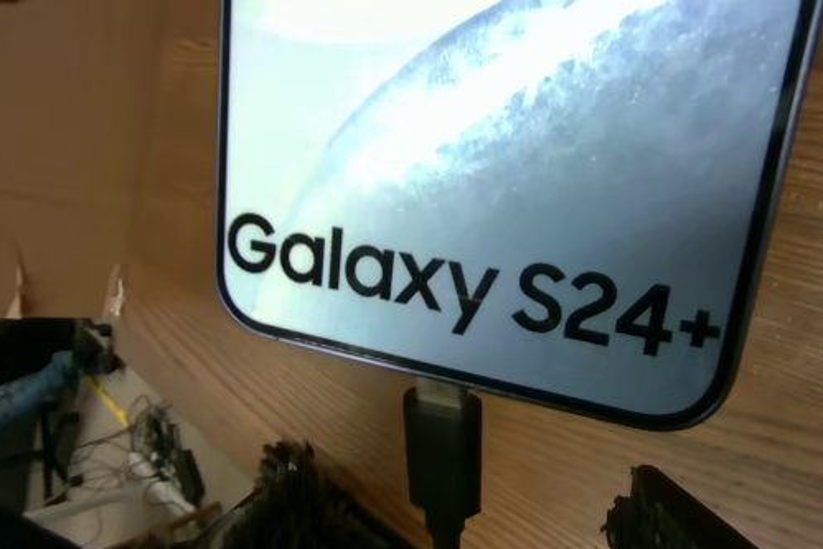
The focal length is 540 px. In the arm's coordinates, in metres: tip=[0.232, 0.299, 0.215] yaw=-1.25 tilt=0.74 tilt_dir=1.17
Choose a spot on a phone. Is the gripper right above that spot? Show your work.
Phone: at (502, 162)
Spot straight below the gripper: (483, 490)
Offset right in the picture ≈ 0.020 m
Offset up in the picture ≈ 0.050 m
Picture right, in the arm's axes = (cos(yaw), sin(yaw)) = (cos(-1.25), sin(-1.25)) = (0.315, -0.949)
Picture up, in the arm's axes = (-sin(yaw), cos(yaw)) = (0.949, 0.315)
Move = offset right * picture right + offset up * picture up = 0.020 * (0.315, -0.949) + 0.050 * (0.949, 0.315) = (0.054, -0.003) m
Target = tip + move = (0.232, 0.299) + (0.054, -0.003) = (0.286, 0.296) m
Length of the move = sqrt(0.054^2 + (-0.003)^2) = 0.054 m
Lined up (within 0.02 m)? 0.054 >= 0.02, so no
